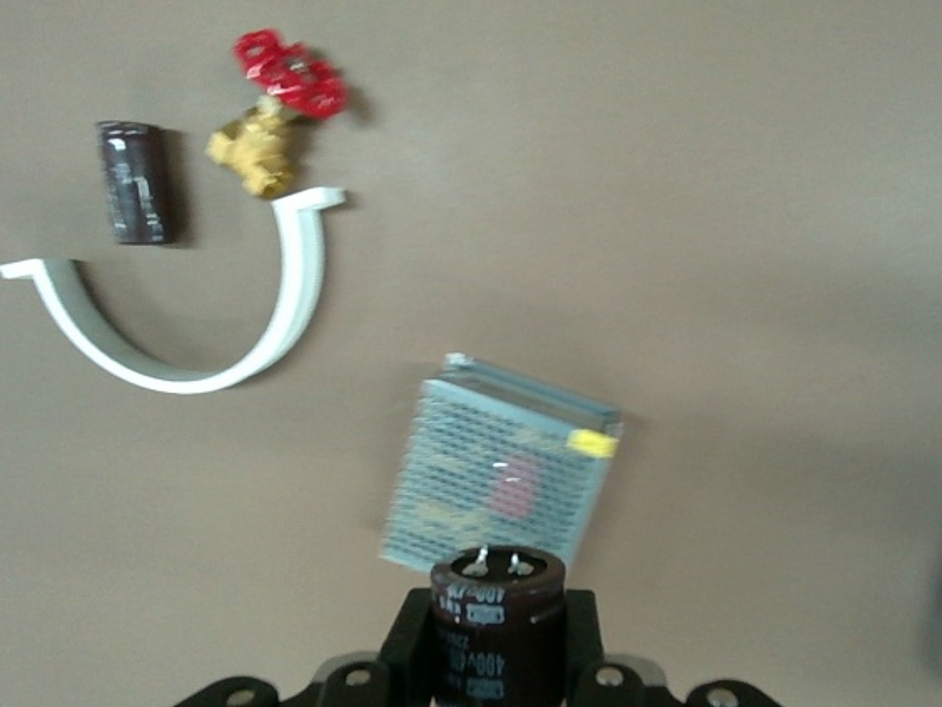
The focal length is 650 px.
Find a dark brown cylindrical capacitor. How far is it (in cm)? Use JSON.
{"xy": [131, 146], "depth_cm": 33.1}
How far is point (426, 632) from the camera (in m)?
0.14
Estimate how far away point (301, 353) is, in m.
0.38
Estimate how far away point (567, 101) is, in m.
0.32
